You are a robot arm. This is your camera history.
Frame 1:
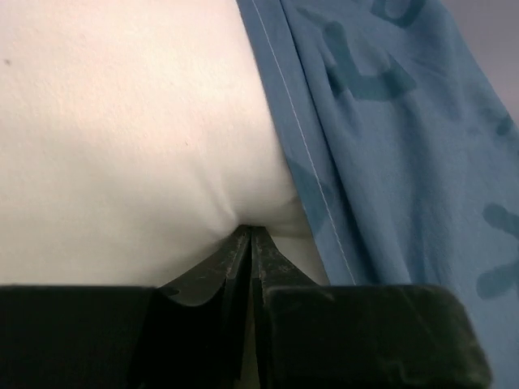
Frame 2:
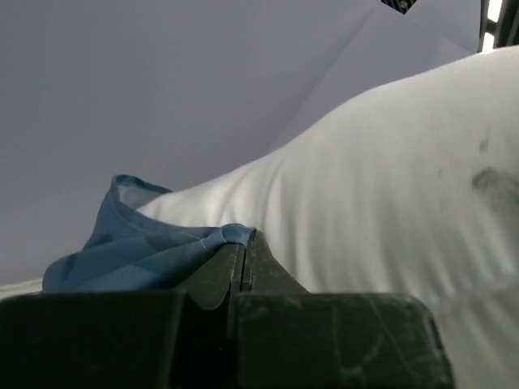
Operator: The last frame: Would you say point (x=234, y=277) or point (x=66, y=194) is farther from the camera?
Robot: Point (x=66, y=194).
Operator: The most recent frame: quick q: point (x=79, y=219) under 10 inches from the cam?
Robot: No.
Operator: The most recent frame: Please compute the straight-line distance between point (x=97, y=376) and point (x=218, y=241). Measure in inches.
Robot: About 3.8 inches.
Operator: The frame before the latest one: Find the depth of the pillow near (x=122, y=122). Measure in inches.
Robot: About 4.3 inches.
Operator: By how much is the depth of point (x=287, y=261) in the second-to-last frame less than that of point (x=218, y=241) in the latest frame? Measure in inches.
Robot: 1.0 inches.
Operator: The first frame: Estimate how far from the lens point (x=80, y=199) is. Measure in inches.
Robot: About 4.2 inches.
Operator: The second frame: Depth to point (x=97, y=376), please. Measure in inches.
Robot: About 1.2 inches.
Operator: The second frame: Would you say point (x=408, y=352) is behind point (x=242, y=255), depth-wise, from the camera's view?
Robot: No.
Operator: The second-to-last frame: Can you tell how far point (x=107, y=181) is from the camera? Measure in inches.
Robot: About 4.2 inches.
